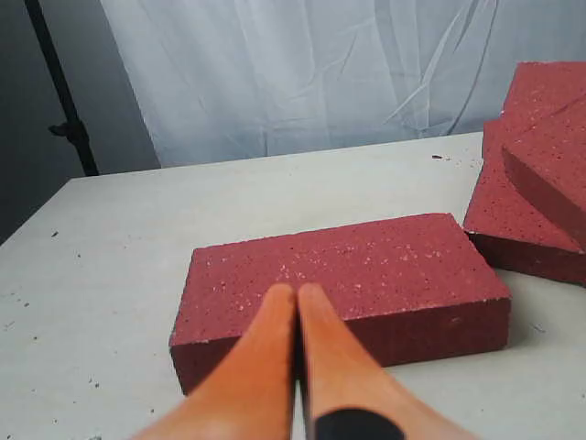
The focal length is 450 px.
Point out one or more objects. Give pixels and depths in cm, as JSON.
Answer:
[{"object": "dark stand pole", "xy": [64, 102], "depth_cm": 73.1}, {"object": "lone brick", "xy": [349, 276], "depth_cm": 35.0}]

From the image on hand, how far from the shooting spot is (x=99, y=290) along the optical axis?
467mm

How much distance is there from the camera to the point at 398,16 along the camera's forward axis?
2.052ft

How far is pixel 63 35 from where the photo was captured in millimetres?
714

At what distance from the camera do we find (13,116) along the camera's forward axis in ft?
2.524

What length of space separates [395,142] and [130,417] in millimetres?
503

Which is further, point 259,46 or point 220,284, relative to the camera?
point 259,46

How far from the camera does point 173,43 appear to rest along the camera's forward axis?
2.229ft

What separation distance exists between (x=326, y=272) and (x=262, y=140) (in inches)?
16.62

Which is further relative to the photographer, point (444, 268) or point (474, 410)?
point (444, 268)

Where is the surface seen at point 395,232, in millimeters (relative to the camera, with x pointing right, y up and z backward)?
(90, -29, -393)

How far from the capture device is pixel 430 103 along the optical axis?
2.279 feet

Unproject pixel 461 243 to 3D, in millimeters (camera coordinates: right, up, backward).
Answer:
(138, -36, -368)

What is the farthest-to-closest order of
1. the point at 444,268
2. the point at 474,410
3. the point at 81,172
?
the point at 81,172
the point at 444,268
the point at 474,410

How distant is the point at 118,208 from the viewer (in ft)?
2.049

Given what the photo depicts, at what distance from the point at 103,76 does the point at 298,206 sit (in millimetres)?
427

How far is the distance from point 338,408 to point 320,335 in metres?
0.024

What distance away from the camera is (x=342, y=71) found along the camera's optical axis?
2.197ft
